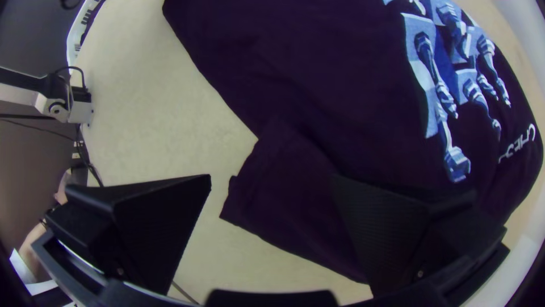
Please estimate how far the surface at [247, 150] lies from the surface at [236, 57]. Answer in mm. About 97 mm apart.
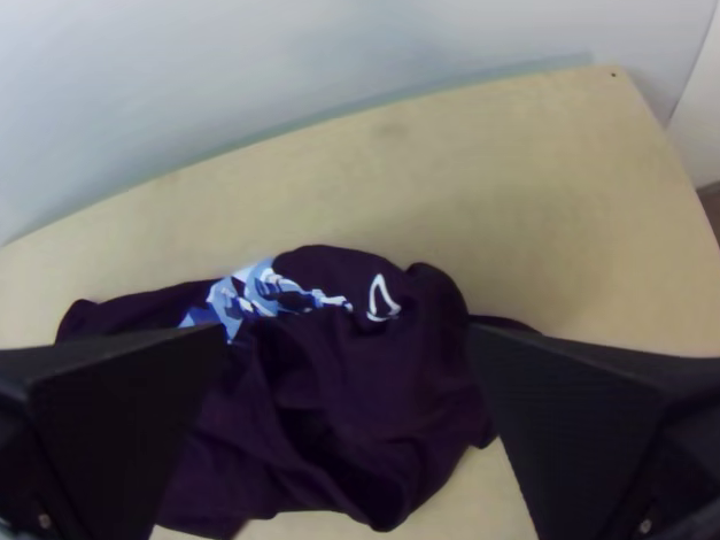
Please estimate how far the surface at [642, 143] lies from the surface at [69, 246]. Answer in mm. About 797 mm apart.
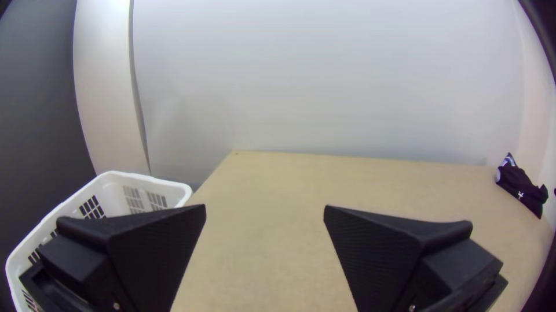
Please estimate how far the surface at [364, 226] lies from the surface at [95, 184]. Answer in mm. About 721 mm apart.
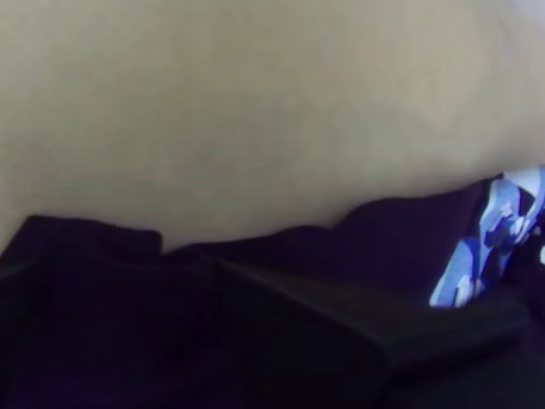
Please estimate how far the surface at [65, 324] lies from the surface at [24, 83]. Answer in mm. About 87 mm apart.
